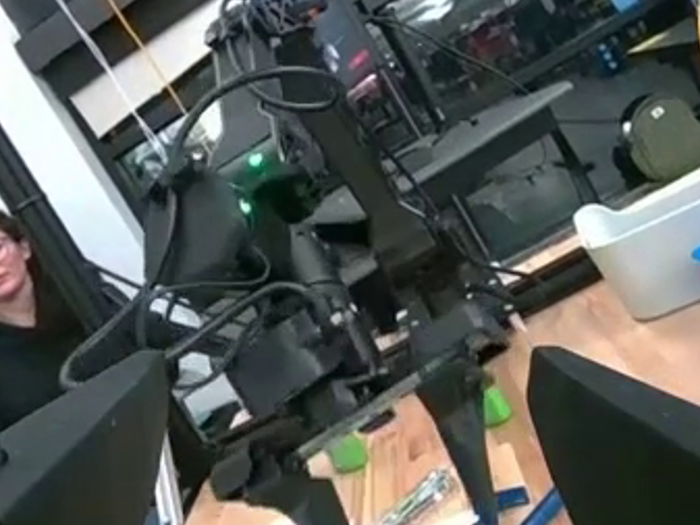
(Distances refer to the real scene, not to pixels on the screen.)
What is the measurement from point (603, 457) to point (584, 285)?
68.3 cm

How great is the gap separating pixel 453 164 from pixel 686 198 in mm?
613

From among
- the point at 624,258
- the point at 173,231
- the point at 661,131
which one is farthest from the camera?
the point at 661,131

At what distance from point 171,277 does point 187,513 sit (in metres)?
0.49

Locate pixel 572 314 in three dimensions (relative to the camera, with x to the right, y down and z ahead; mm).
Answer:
(219, 51, 688)

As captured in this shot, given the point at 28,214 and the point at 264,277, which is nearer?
the point at 264,277

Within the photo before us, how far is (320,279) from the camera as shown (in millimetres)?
399

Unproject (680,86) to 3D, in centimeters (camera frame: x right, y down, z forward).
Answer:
(168.6, -90.7, 358.5)

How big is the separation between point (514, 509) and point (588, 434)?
40.0 cm

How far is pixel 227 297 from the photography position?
348mm

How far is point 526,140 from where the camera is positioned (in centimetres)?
126.4

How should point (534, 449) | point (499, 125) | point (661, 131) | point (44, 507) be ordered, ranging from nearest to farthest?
1. point (44, 507)
2. point (534, 449)
3. point (499, 125)
4. point (661, 131)

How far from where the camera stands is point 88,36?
3.41 meters

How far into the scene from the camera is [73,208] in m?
3.42

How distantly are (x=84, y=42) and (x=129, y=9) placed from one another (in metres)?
0.30

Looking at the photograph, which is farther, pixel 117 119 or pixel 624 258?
pixel 117 119

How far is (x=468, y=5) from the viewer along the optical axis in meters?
3.60

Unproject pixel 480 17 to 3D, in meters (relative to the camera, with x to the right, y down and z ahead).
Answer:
(0.681, -1.290, 3.605)

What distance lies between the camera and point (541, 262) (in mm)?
835

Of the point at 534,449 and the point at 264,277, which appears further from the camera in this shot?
the point at 534,449

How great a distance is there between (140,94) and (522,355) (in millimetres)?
3261

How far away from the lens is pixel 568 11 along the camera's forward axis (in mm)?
3598

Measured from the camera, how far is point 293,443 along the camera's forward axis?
14.78 inches
